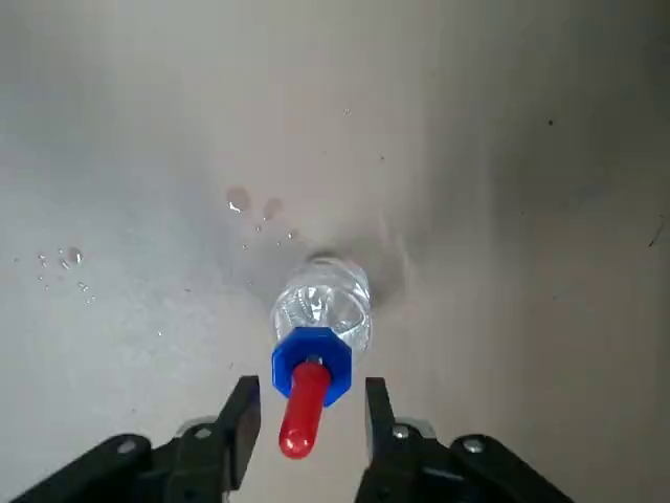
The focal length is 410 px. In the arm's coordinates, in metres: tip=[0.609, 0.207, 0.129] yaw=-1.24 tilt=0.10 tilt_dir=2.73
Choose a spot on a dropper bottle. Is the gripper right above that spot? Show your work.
Dropper bottle: pixel (319, 326)
Going straight down, the gripper lands at: (314, 395)
Offset right in the picture ~ -0.001 m
Offset up in the picture ~ 0.014 m
Picture right, in the arm's axes = (cos(yaw), sin(yaw)) = (cos(-1.24), sin(-1.24)) = (0.325, -0.946)
Picture up, in the arm's axes = (-sin(yaw), cos(yaw)) = (0.946, 0.325)
Move = offset right * picture right + offset up * picture up = -0.001 * (0.325, -0.946) + 0.014 * (0.946, 0.325) = (0.013, 0.005) m
Goal = tip + move = (0.609, 0.207) + (0.013, 0.005) = (0.622, 0.212) m
Length of the move = sqrt(0.013**2 + 0.005**2) = 0.014 m
Lined up (within 0.02 m)? 0.014 < 0.02, so yes
